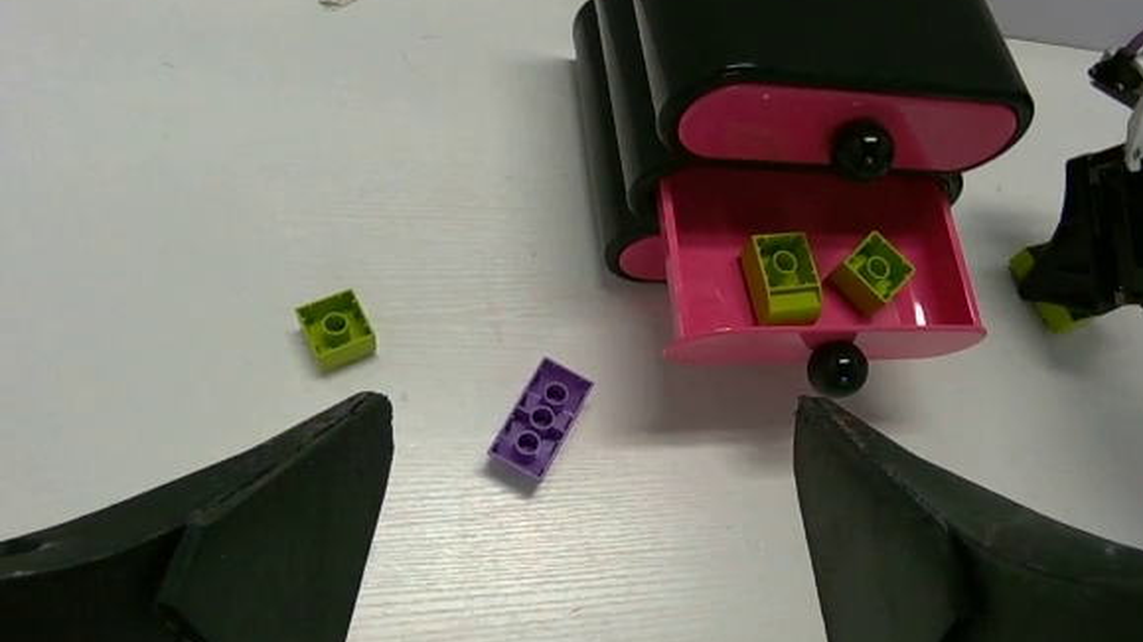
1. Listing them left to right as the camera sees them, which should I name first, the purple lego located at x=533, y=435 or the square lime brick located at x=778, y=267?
the purple lego
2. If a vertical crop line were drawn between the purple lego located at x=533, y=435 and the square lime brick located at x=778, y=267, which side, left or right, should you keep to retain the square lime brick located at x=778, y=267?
right
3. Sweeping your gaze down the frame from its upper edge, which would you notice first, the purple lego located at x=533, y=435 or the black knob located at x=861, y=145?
the black knob
